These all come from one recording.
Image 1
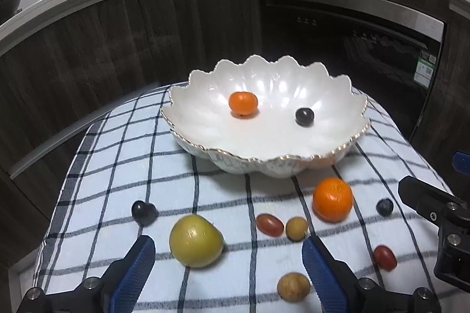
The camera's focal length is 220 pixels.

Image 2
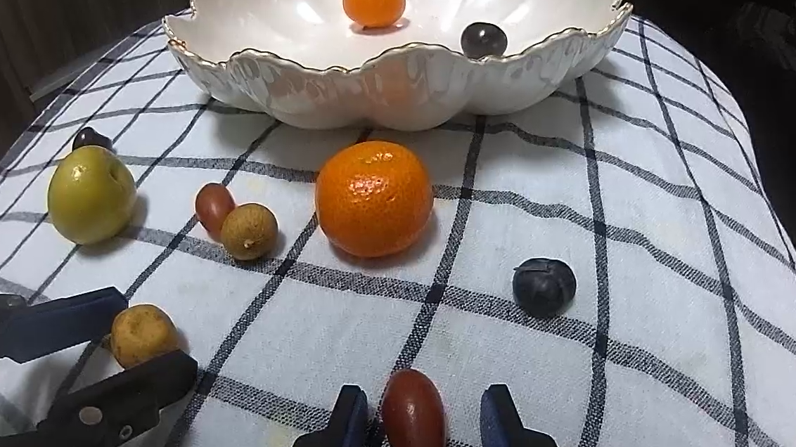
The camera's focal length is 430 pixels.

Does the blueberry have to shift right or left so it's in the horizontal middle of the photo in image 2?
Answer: right
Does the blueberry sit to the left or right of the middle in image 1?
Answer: right
